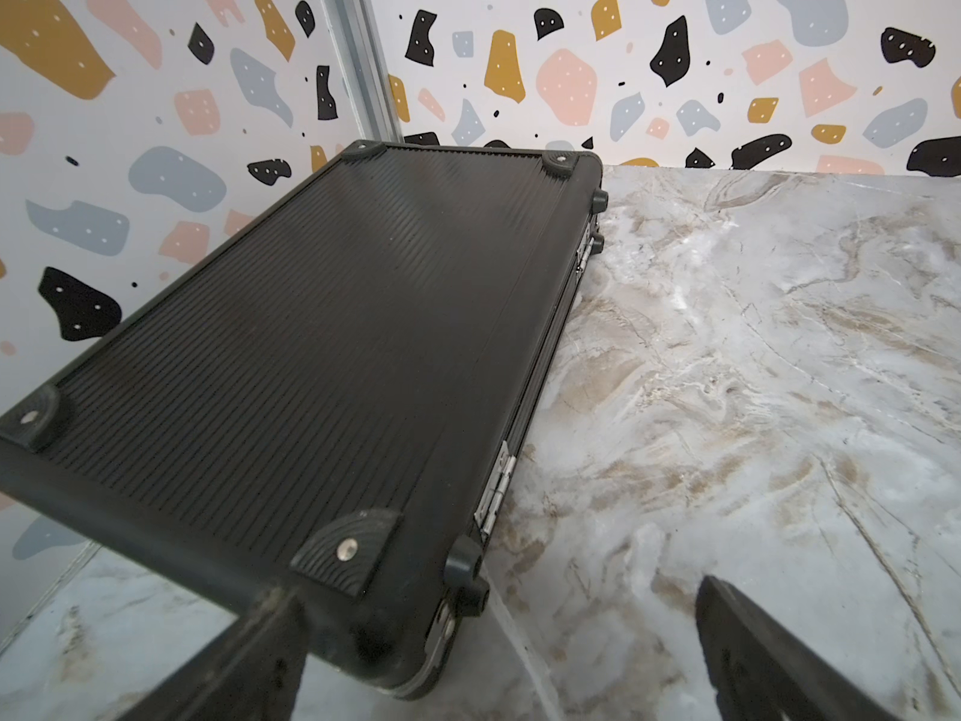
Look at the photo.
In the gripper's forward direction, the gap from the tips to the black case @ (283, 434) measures 0.07 meters.
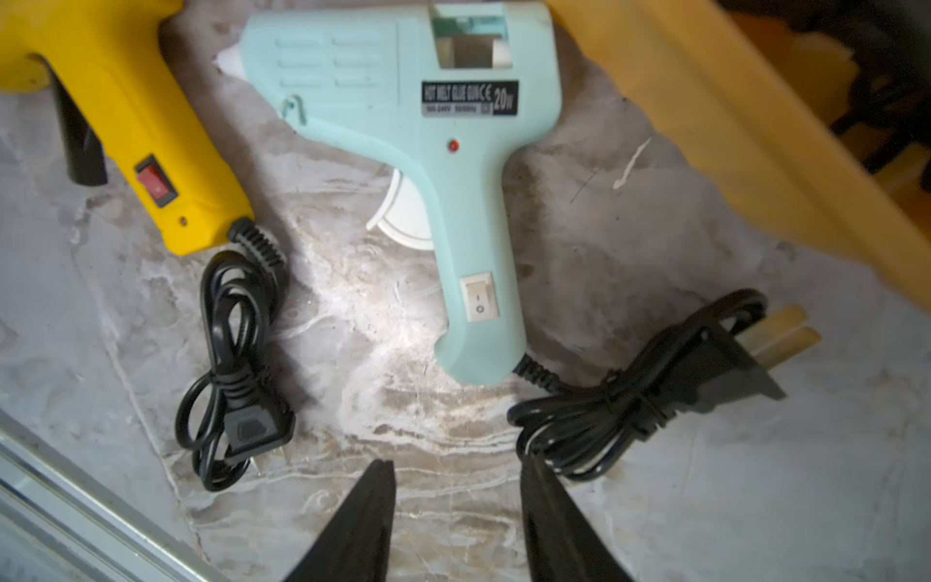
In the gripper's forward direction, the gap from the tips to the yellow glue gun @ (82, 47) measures 0.07 meters.
